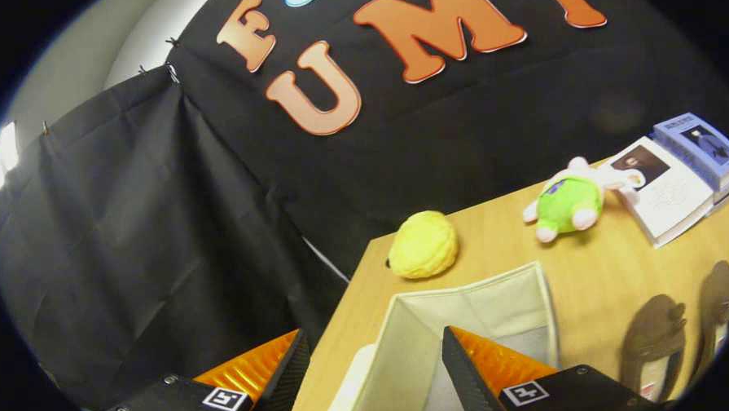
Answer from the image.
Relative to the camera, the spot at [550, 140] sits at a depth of fifty-seven centimetres.
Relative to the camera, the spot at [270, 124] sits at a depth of eighty-eight centimetres.
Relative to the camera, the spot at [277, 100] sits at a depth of eighty-two centimetres.
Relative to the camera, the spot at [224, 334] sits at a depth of sixty-eight centimetres.
